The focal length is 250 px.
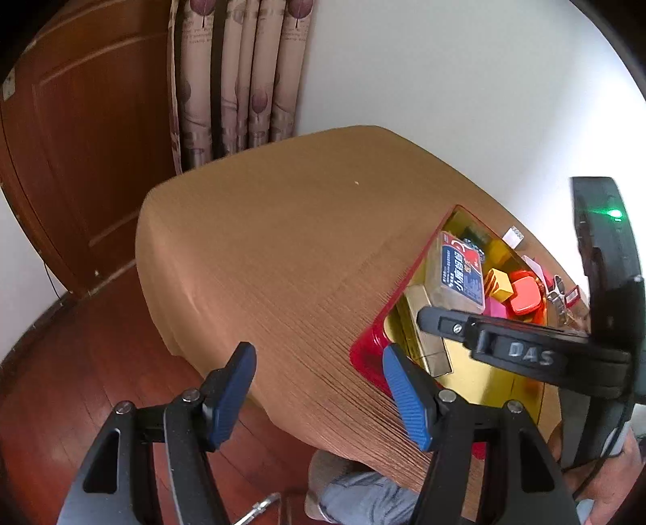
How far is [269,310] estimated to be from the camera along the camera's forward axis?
22.7cm

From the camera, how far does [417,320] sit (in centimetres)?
17.4

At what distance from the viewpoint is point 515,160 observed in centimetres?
40.0

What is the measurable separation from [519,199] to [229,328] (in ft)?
2.14

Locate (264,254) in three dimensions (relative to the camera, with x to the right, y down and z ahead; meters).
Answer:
(-0.061, -0.023, 0.265)

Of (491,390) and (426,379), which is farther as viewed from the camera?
(491,390)

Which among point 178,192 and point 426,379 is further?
point 178,192

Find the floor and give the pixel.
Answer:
(61, 384)

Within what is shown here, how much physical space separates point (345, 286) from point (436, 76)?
1.866ft

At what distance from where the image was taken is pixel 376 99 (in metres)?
0.55

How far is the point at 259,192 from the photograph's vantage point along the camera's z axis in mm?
324

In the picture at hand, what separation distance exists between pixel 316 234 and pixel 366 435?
22.3 centimetres

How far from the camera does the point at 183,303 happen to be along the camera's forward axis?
26.1cm

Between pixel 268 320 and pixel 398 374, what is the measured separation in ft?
0.48

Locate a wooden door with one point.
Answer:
[81, 162]

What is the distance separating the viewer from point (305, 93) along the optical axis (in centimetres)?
67.5

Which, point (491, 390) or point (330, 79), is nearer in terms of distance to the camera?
point (491, 390)

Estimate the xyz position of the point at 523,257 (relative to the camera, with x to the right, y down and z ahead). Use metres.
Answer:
(0.356, -0.031, 0.334)

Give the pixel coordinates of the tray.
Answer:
[365, 355]

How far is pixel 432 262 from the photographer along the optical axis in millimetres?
245
